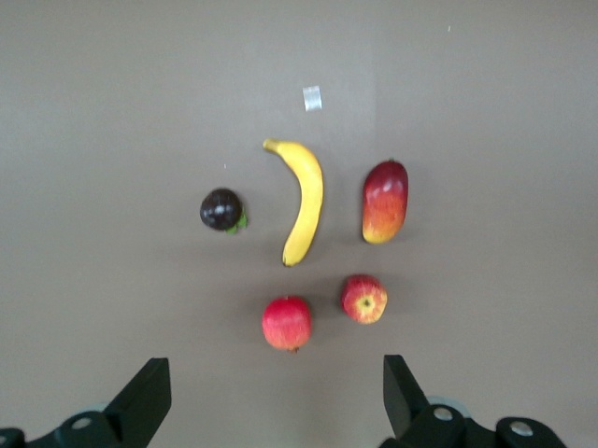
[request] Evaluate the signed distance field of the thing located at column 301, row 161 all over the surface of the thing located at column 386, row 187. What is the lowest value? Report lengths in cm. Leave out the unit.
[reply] 6
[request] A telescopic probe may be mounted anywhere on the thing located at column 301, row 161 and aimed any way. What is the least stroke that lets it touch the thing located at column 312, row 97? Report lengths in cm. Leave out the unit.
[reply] 5
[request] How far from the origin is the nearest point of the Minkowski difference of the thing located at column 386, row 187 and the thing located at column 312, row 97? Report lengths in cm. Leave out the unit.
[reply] 11
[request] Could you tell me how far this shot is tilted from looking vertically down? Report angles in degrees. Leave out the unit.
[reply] 10
